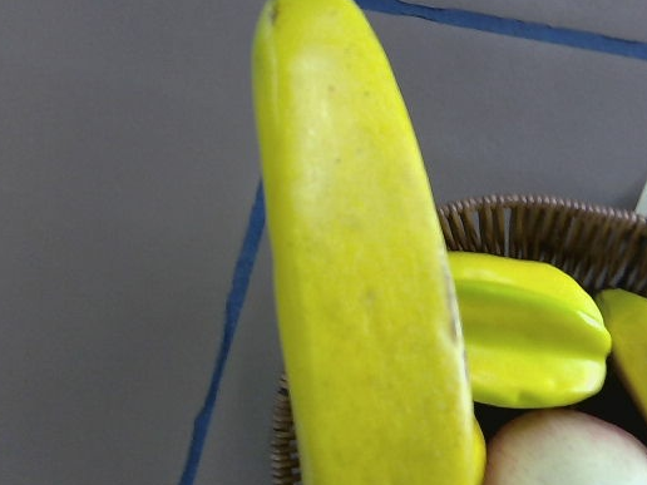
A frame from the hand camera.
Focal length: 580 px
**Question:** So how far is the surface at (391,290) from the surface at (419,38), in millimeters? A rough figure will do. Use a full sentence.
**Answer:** A string stretched from the surface at (391,290) to the surface at (419,38) would measure 250 mm.

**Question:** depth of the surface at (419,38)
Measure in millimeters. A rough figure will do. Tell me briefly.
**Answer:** The surface at (419,38) is at a depth of 330 mm.

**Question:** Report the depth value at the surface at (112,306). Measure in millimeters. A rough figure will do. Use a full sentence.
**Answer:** The distance between the lens and the surface at (112,306) is 344 mm.

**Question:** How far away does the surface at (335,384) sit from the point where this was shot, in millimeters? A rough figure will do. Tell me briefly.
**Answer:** The scene depth at the surface at (335,384) is 118 mm.

